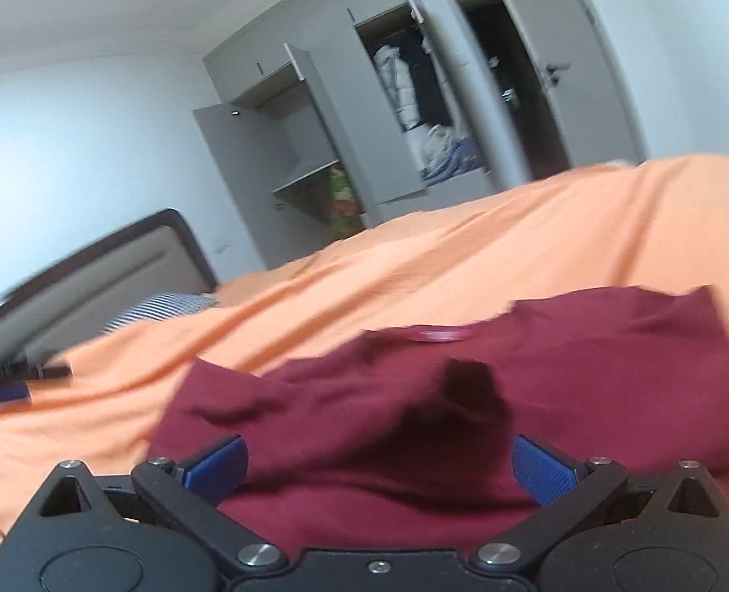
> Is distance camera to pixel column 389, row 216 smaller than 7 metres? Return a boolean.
true
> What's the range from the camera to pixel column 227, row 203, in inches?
It's 110.1 inches away.
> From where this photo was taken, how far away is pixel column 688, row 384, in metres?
The camera is 0.168 metres from pixel column 688, row 384.
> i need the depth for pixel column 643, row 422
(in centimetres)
16.8 centimetres, roughly.
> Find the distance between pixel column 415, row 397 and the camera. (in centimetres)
Roughly 20.8 centimetres.
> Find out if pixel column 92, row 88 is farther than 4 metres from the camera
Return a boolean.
false
